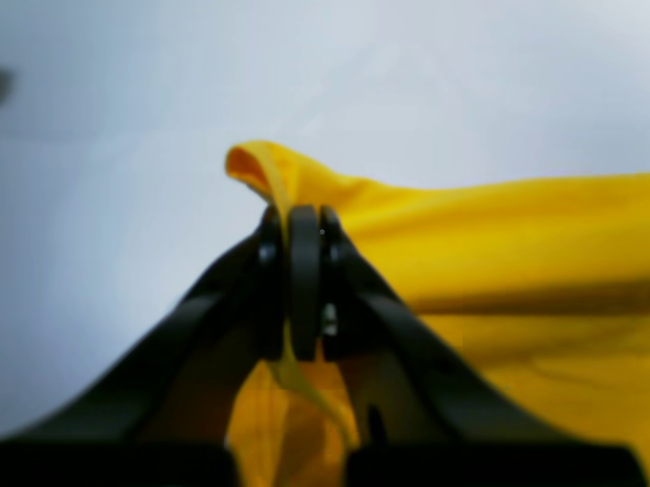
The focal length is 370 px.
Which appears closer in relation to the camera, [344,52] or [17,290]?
[17,290]

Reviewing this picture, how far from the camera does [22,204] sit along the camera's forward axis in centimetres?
20.2

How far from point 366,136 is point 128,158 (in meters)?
0.15

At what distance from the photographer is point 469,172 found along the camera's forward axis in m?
0.24

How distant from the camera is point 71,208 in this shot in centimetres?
20.4

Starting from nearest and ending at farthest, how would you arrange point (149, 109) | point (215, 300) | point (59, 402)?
point (215, 300) < point (59, 402) < point (149, 109)

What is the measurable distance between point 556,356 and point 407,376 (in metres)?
0.15

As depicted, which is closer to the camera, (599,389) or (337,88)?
(599,389)

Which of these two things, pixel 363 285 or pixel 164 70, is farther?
pixel 164 70

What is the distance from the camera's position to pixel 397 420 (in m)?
0.07

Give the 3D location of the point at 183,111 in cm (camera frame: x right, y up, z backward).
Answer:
(-9.4, 8.8, -23.7)

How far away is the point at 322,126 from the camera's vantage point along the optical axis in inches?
9.52

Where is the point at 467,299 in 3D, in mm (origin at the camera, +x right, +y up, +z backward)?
(67, -26, -179)

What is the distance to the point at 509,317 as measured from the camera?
18.3cm

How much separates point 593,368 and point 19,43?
1.337 feet

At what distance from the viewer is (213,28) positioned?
0.27m

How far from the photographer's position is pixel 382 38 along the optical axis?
276 millimetres

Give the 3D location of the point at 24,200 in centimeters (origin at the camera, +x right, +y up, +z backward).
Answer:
(-17.8, 2.6, -20.4)

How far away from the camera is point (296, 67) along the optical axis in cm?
25.9

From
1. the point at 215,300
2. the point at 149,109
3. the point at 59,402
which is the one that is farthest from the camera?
the point at 149,109

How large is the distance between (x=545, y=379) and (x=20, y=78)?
0.36 m

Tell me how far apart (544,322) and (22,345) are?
0.26 meters

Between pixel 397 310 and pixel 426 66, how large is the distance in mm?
244
